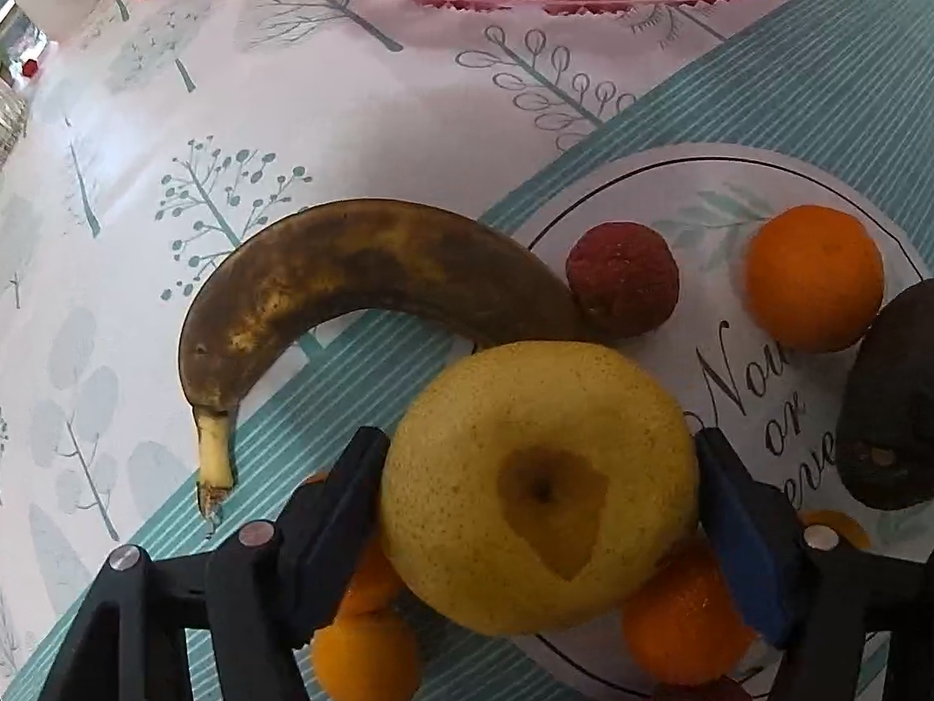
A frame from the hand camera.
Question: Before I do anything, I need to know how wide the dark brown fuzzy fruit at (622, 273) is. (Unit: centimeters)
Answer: 3.0 cm

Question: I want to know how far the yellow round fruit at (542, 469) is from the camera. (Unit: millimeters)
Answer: 90 mm

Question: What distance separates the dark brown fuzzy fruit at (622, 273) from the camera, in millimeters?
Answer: 131 mm

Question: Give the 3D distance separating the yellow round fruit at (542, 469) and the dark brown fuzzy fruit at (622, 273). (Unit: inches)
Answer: 2.4 in

